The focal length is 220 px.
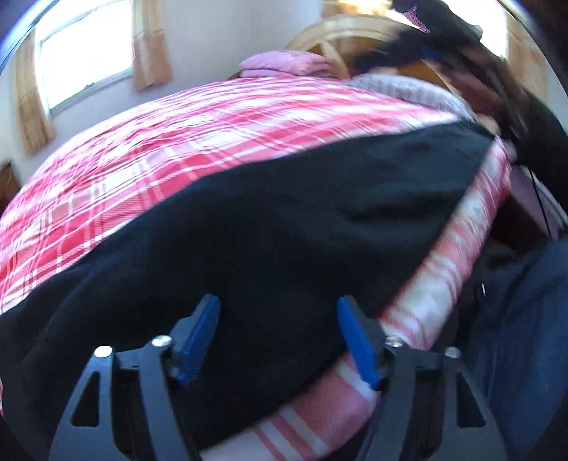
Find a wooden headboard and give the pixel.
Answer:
(348, 35)

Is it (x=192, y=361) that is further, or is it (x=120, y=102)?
(x=120, y=102)

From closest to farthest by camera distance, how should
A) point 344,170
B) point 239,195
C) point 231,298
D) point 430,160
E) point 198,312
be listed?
point 198,312 → point 231,298 → point 239,195 → point 344,170 → point 430,160

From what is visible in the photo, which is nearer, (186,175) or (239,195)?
(239,195)

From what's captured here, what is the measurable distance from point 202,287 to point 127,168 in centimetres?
24.4

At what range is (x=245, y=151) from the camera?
24.6 centimetres

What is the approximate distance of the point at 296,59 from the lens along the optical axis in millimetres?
948

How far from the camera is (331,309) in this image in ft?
0.37

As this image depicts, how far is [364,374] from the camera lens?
6.7 cm

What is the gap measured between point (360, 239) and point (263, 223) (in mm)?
67

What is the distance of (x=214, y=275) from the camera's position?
0.12m

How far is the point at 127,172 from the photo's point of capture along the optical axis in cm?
22.9

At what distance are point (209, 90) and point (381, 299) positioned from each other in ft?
3.47

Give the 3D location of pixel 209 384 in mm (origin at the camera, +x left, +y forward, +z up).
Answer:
(33, 86, -70)

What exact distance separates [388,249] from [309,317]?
0.07 meters

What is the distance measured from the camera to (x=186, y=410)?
0.08m

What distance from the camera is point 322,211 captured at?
0.517 feet

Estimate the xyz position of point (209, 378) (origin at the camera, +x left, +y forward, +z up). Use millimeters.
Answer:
(33, 88, -67)
